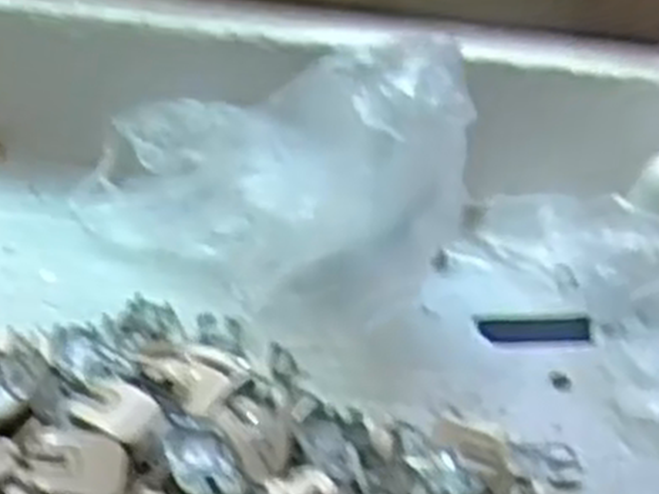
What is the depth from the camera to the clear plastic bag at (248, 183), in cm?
68.6
